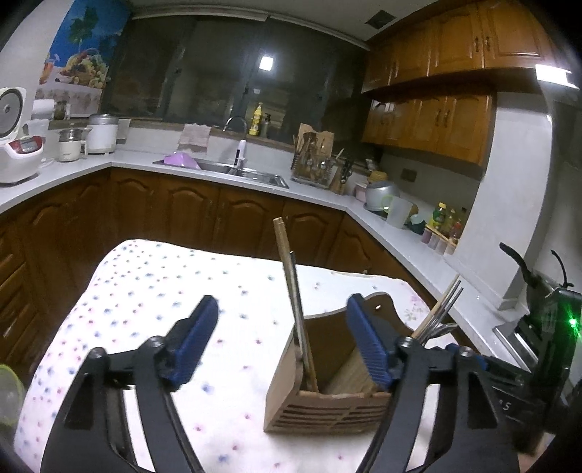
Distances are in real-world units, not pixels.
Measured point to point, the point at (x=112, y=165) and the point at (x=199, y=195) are 59 cm apart.
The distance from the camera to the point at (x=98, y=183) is 90 cm.
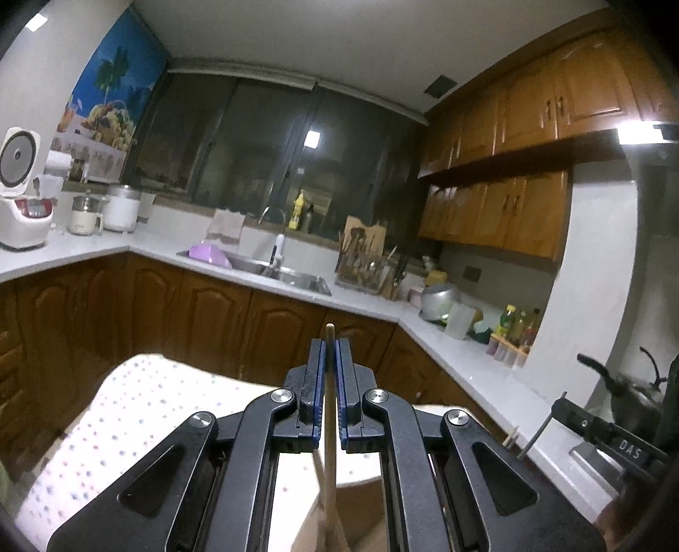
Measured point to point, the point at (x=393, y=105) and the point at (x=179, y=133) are 169 cm apart.
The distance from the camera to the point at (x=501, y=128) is 88 cm.
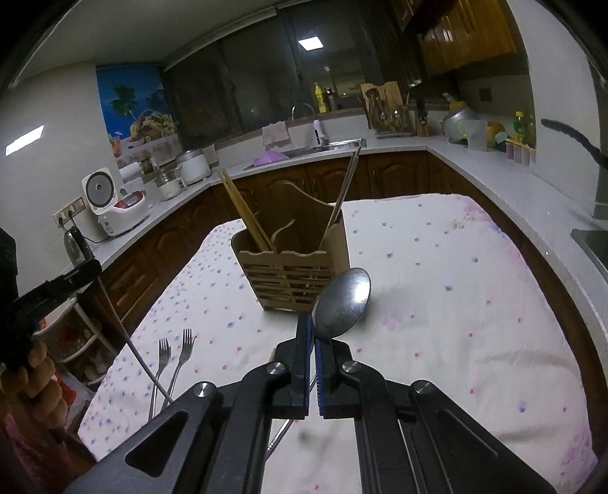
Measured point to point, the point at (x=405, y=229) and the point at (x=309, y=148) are 141 cm apart.
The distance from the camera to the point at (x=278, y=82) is 157 cm.
